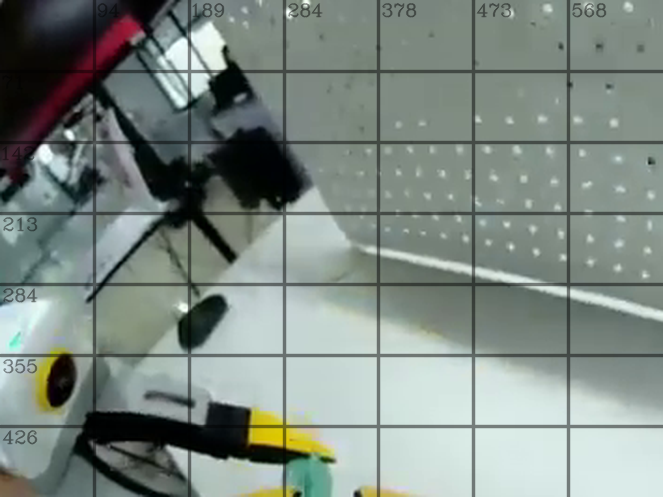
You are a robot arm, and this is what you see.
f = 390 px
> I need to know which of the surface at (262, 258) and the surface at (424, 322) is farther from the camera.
the surface at (262, 258)
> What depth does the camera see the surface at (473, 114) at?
Maybe 27.2 cm.
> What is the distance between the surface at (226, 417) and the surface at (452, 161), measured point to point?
It's about 26.3 cm.
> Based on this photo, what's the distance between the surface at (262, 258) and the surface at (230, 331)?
About 15.0 cm, straight-line.
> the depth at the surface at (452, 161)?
Looks like 32.0 cm.
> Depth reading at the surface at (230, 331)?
That's 53.4 cm.
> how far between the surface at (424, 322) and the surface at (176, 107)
Close to 540.7 cm.
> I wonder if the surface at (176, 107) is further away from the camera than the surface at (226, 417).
Yes
